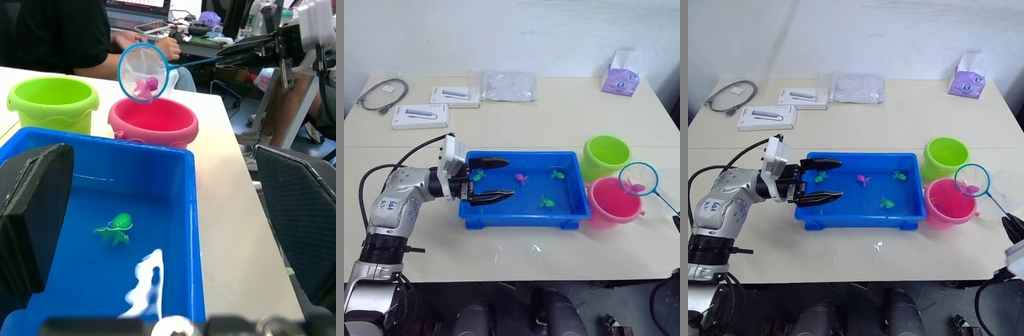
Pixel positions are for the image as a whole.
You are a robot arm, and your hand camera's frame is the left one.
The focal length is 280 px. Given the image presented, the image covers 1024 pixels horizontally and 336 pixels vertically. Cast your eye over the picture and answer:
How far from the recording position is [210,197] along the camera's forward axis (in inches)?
14.82

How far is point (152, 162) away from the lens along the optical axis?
0.302m

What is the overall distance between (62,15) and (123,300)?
34.03 inches

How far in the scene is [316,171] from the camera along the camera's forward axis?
0.071 m

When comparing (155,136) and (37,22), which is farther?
(37,22)

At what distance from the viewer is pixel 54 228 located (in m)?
0.074

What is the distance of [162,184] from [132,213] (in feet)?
0.157

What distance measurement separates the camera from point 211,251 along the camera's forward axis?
0.950 feet

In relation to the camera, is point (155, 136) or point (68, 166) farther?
point (155, 136)

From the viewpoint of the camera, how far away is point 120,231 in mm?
262

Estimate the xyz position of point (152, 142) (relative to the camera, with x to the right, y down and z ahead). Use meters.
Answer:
(-0.018, -0.028, 0.306)

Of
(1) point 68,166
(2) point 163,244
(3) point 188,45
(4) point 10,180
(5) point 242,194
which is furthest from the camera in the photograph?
(3) point 188,45

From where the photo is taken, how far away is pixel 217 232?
1.038 ft

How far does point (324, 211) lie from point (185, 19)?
62.93 inches

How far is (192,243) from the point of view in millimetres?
199

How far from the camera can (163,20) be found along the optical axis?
4.464 feet

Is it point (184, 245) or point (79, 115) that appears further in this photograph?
point (79, 115)

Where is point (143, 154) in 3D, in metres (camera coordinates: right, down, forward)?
(-0.027, -0.014, 0.298)

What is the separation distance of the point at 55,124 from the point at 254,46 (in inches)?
11.15

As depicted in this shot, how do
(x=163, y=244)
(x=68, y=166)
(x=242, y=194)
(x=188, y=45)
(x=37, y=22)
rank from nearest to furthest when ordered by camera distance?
1. (x=68, y=166)
2. (x=163, y=244)
3. (x=242, y=194)
4. (x=37, y=22)
5. (x=188, y=45)

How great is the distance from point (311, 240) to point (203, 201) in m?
0.298

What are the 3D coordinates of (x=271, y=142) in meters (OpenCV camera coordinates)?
(0.580, -0.143, 1.591)

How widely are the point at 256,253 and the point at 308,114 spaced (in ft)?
4.077
